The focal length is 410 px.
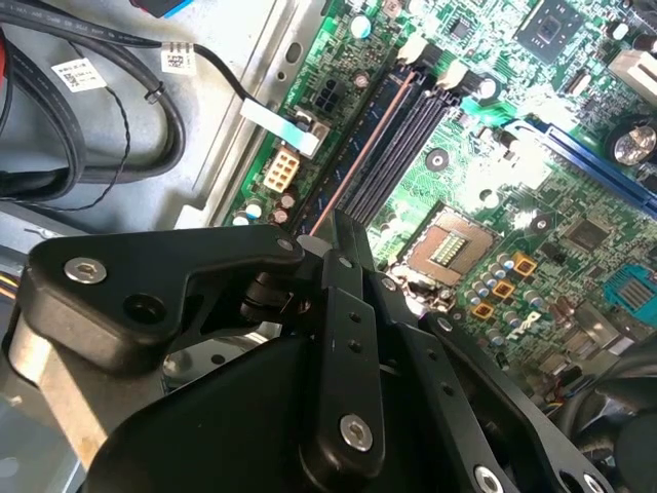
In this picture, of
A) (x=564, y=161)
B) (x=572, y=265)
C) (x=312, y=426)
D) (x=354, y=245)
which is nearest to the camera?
(x=312, y=426)

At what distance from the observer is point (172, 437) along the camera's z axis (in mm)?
57

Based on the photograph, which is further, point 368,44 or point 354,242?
point 368,44

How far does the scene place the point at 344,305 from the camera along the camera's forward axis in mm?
93

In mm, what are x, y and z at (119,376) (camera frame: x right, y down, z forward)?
(-34, 21, 65)

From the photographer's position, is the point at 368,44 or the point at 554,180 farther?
the point at 554,180

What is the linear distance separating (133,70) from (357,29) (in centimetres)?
9.7

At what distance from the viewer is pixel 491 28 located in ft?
0.575

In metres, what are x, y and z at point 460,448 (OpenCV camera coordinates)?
(0.022, 0.034, 0.067)

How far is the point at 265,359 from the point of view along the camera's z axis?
79mm

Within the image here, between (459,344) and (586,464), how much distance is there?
3.7 cm

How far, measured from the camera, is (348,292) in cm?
10.2

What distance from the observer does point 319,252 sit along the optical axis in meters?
0.128

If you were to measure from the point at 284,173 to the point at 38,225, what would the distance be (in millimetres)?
105

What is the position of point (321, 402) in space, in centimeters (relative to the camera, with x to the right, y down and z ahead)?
(-0.1, 2.5, 6.4)

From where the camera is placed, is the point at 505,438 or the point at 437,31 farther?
the point at 437,31

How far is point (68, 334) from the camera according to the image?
6.4 cm

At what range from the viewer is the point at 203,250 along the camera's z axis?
91mm

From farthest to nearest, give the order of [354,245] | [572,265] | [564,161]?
[572,265], [564,161], [354,245]

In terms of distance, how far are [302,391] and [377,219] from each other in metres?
0.153

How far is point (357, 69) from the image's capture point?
0.180 m

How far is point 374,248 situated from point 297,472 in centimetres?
17.4

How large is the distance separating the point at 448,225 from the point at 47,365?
19.4 centimetres
